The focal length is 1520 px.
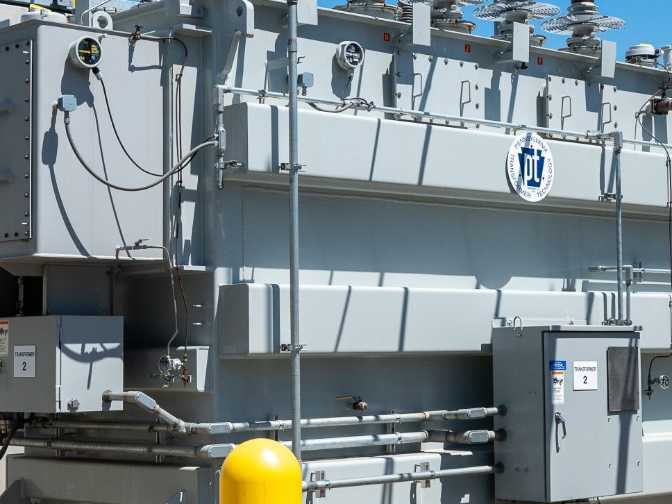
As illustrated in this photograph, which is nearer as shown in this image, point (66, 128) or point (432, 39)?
point (66, 128)

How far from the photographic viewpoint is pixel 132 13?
10152 mm

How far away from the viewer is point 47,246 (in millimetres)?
8639

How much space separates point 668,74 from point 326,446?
4.46m

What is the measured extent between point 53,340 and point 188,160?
130cm

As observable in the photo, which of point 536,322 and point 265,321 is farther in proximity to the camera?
point 536,322

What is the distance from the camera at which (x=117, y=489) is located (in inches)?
374

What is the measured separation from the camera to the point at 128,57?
9.05m

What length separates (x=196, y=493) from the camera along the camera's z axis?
895cm

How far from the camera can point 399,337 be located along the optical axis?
9789mm

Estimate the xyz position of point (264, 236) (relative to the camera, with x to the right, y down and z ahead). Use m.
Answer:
(-0.43, -0.10, 9.44)

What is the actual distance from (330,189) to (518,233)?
5.87 ft

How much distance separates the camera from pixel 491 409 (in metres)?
10.1

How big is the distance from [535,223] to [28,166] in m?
3.89

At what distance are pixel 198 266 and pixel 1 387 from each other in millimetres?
1378

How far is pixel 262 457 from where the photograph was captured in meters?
4.77

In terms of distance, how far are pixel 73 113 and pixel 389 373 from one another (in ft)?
8.94

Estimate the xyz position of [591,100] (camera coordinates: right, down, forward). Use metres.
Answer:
(1.93, -1.14, 11.37)

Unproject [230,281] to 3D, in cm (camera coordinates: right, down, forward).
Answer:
(-63, 17, 922)

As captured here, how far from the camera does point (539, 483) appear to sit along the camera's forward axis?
388 inches
